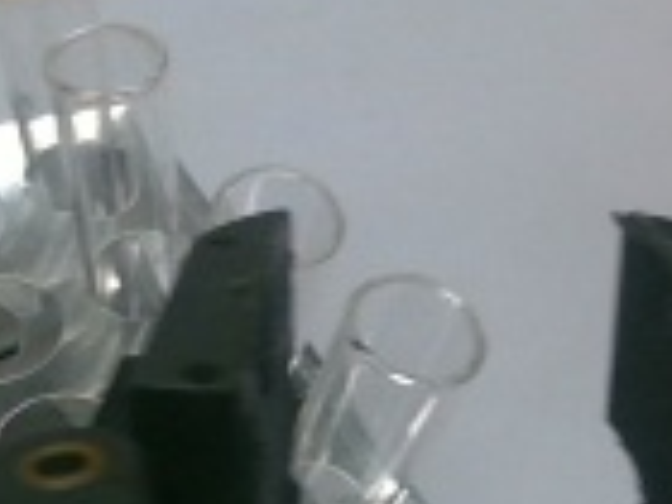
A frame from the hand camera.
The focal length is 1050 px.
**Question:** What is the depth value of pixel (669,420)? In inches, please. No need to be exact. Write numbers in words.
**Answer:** four inches

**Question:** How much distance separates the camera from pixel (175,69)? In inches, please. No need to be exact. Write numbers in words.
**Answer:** twelve inches

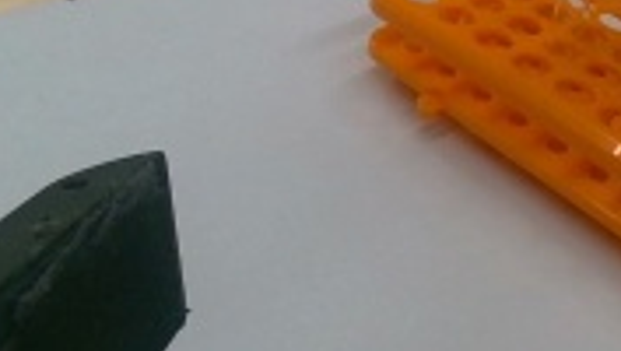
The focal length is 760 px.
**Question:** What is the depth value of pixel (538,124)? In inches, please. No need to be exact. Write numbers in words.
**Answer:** twelve inches

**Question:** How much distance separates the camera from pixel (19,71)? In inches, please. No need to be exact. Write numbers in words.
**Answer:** fourteen inches

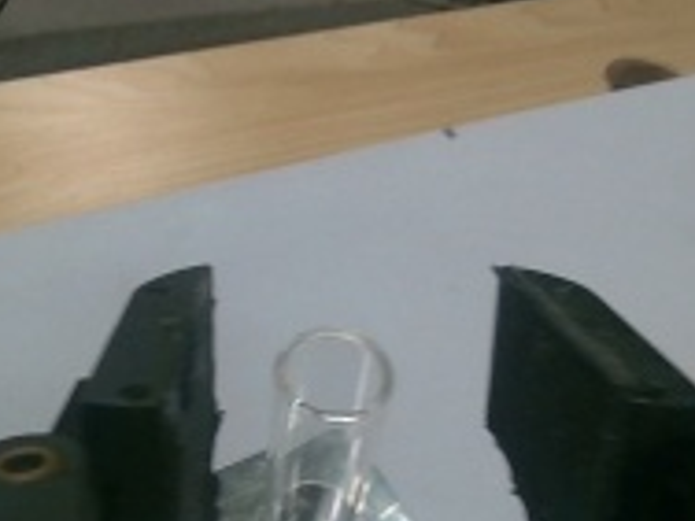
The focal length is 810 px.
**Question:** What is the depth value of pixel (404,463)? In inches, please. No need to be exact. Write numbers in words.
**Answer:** nine inches

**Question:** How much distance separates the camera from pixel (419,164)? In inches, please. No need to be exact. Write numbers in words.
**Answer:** twelve inches

